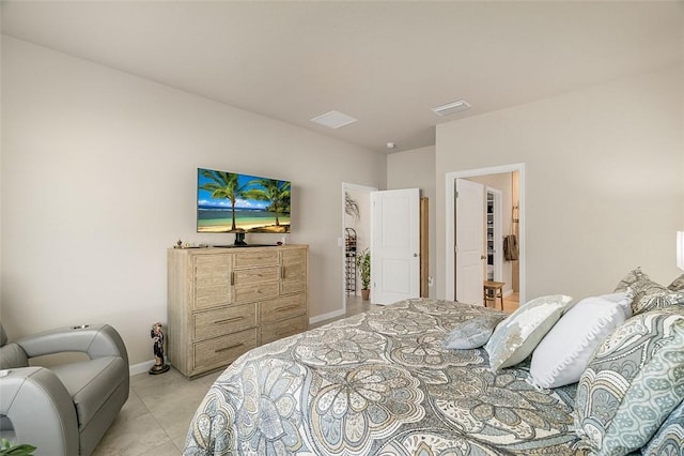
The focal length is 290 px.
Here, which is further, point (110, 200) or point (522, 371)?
point (110, 200)

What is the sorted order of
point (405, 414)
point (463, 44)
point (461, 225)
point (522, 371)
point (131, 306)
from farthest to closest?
point (461, 225) → point (131, 306) → point (463, 44) → point (522, 371) → point (405, 414)

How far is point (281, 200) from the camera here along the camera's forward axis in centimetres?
375

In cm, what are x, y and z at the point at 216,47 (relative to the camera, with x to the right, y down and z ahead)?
(-99, -142, 232)

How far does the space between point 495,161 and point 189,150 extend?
354cm

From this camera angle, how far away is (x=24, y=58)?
2.27m

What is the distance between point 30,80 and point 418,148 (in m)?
4.78

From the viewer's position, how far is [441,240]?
4078 mm

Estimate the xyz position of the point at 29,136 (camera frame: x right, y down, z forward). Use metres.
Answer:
(-2.44, -0.71, 2.29)

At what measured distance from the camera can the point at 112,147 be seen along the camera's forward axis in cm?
264

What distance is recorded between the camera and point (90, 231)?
2539 mm

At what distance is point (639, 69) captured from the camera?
2678mm

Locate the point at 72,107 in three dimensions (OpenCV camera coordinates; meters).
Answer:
(-2.26, -1.01, 2.47)

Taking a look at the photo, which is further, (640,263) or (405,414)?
(640,263)

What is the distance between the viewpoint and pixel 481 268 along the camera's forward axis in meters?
4.62

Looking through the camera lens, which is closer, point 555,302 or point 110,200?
point 555,302

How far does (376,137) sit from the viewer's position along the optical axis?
15.1 feet

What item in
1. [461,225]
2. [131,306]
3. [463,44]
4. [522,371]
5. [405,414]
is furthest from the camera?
[461,225]

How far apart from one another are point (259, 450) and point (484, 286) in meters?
4.35

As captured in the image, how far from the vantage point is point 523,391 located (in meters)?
1.15

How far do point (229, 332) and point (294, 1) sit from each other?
9.09 feet

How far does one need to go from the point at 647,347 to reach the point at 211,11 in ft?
8.89

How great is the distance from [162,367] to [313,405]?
241cm
